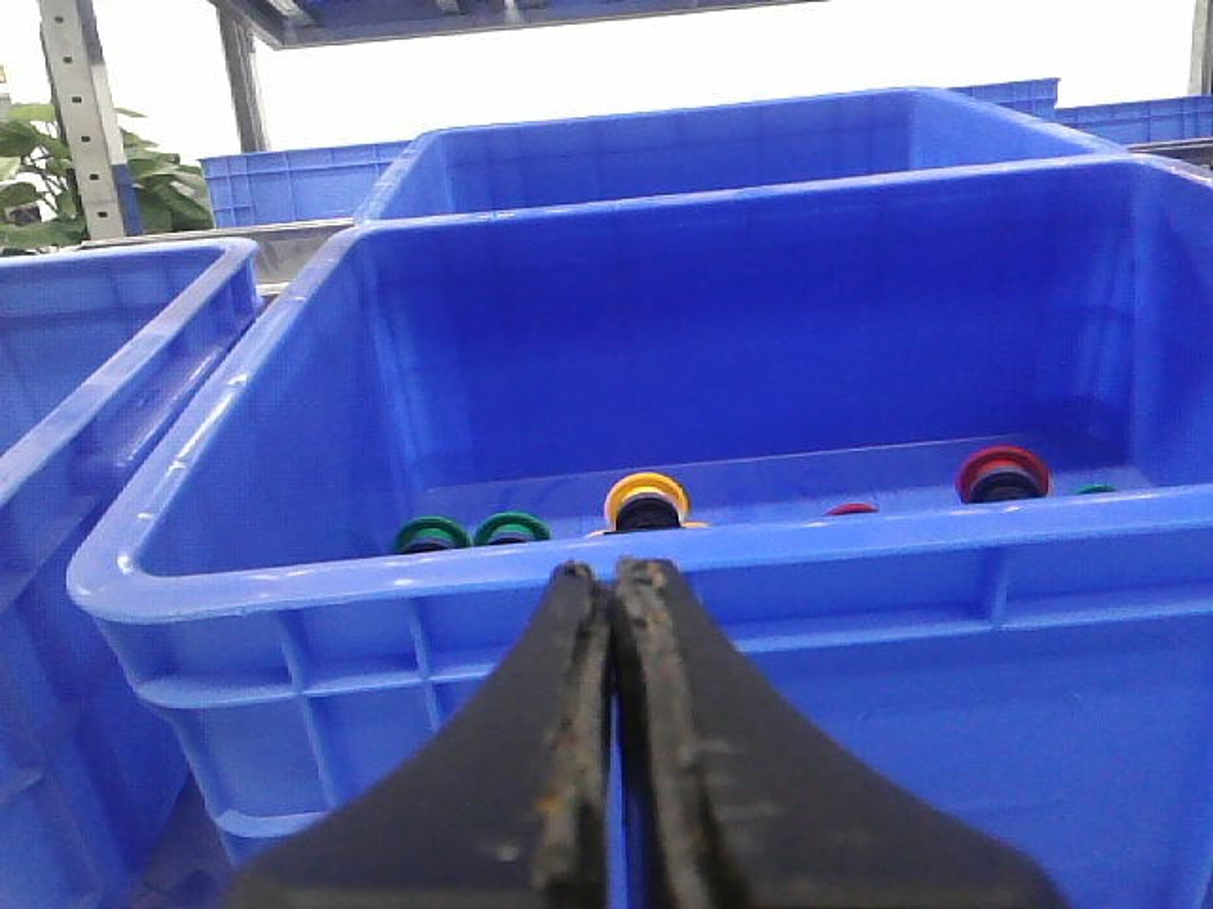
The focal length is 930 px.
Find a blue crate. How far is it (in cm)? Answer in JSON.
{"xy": [565, 161], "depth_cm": 79.2}
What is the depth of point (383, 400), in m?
0.487
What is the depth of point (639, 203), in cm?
48.8
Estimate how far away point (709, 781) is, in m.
0.067
